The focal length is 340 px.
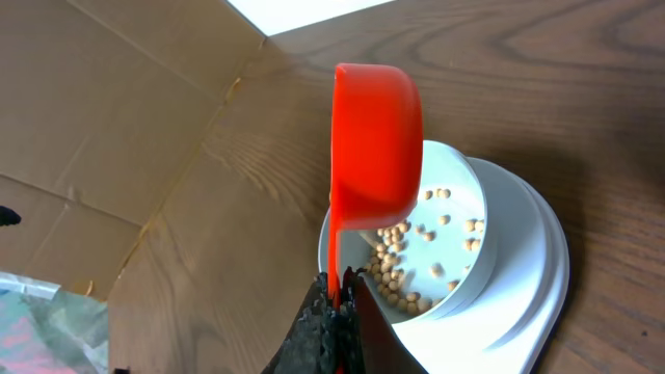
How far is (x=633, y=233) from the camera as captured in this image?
192mm

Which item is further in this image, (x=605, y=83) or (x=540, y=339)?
(x=605, y=83)

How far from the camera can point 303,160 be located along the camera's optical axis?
48.2 centimetres

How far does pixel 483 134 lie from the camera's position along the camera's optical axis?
292 millimetres

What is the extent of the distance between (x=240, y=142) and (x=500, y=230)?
0.575 metres

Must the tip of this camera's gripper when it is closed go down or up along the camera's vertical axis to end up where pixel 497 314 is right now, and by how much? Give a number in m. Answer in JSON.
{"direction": "down", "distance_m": 0.037}

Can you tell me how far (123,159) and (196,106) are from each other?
21.9 cm

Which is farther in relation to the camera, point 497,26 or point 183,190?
point 183,190

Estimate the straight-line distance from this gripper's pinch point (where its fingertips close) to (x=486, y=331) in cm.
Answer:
13.7

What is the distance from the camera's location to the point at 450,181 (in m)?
0.226

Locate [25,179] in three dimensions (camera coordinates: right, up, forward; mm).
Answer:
(-655, 13, 720)

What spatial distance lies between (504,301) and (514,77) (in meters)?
0.206

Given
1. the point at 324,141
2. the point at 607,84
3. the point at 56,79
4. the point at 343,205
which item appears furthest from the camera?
the point at 56,79

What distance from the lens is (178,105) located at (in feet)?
2.768

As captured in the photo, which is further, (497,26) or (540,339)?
(497,26)

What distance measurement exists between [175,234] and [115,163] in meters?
0.255

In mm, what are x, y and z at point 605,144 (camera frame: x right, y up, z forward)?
(184, 27, 222)

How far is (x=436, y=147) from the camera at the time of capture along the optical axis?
210 mm

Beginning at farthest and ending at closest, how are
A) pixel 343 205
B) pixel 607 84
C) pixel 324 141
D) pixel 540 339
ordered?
pixel 324 141
pixel 607 84
pixel 540 339
pixel 343 205

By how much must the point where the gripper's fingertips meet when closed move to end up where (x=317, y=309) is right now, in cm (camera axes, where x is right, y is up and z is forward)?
(-0.3, 0.5, -1.5)

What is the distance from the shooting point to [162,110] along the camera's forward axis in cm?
82.7

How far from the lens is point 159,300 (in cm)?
61.2

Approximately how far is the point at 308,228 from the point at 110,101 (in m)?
0.644

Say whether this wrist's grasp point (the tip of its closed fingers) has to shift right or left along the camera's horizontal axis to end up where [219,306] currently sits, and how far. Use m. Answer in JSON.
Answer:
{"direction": "left", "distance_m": 0.150}

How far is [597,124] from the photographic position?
0.231m

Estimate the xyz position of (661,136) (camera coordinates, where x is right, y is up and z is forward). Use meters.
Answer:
(0.202, 0.030, 0.203)

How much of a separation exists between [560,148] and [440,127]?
111mm
